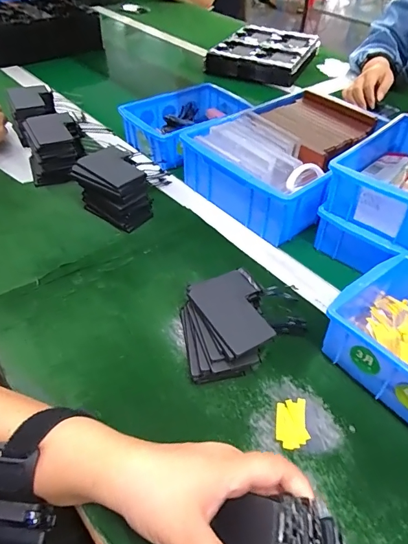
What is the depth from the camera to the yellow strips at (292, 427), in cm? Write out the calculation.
Opposite edges: (290, 398), (290, 450)
Real size parallel to the image plane ≈ 4.5 cm
Size in the image = 450 − 398 = 52 px
Focal length ≈ 390 px
Depth = focal length × real size ÷ size in the image = 390 × 4.5 ÷ 52 = 33.8 cm
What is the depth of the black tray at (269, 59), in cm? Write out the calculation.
Opposite edges: (209, 49), (308, 64)
Real size parallel to the image plane ≈ 25.2 cm
Size in the image = √((308 − 209)² + (64 − 49)²) = 100 px
Depth = focal length × real size ÷ size in the image = 390 × 25.2 ÷ 100 = 98.3 cm
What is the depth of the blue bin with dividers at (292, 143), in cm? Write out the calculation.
Opposite edges: (338, 99), (246, 228)
Real size parallel to the image plane ≈ 23.3 cm
Size in the image = √((338 − 246)² + (228 − 99)²) = 158 px
Depth = focal length × real size ÷ size in the image = 390 × 23.3 ÷ 158 = 57.5 cm
